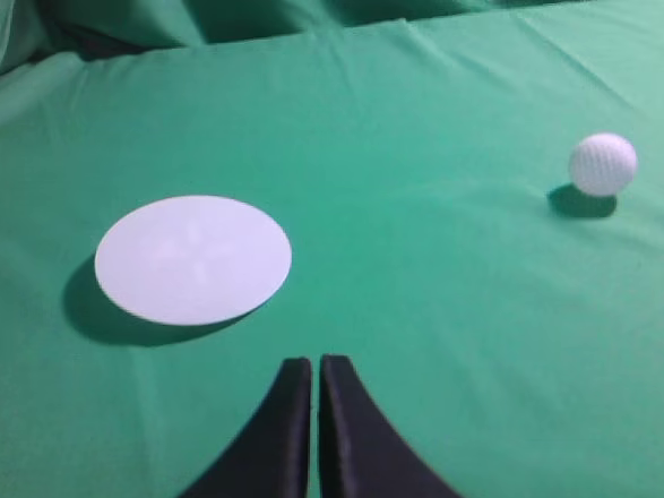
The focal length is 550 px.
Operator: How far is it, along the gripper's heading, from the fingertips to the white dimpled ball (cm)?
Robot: Around 23.7 cm
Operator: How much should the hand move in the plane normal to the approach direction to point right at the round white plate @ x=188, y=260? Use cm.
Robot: Left by 7.7 cm, then down by 5.4 cm
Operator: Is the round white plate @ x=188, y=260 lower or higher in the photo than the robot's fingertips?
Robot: Higher
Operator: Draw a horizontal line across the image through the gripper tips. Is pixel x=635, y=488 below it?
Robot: Yes
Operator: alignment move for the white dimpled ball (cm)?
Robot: Right by 17.6 cm, then up by 0.0 cm
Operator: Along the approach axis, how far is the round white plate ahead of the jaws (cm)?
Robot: Around 21.4 cm
